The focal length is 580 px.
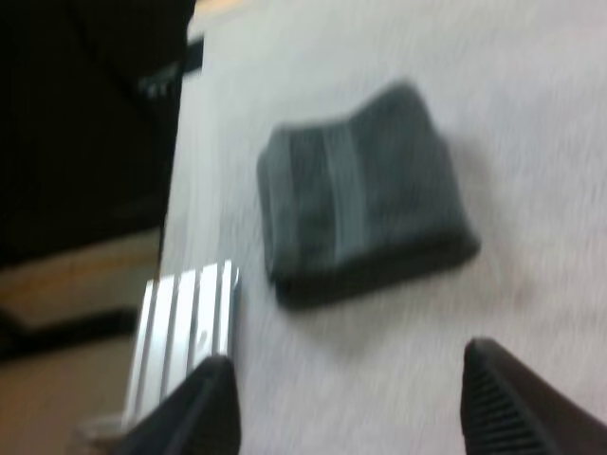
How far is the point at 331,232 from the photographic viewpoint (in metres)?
0.394

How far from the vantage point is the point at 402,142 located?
1.353 feet

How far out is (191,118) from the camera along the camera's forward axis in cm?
58.3

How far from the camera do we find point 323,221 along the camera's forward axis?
400 mm

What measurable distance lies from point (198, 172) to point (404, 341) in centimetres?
25.9

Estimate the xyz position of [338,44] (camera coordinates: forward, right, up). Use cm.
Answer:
(57.5, 2.5, 19.1)

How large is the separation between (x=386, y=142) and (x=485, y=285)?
0.122 meters

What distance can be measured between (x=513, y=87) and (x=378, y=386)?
267 mm

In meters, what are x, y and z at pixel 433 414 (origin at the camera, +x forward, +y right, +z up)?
(0.348, 0.073, -0.107)

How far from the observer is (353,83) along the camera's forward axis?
53.5 cm

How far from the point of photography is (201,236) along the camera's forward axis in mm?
488

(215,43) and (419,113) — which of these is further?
(215,43)

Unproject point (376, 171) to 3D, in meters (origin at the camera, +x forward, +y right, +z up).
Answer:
(0.407, 0.045, 0.046)

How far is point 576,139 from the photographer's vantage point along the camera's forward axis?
1.388ft

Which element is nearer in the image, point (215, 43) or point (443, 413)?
point (443, 413)

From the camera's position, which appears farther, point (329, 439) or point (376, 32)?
point (376, 32)

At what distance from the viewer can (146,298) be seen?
0.464m

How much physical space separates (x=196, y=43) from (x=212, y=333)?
14.99 inches

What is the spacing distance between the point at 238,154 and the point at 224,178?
3.0 cm

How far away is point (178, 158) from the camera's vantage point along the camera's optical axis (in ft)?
1.813

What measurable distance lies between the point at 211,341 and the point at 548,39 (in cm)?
36.9
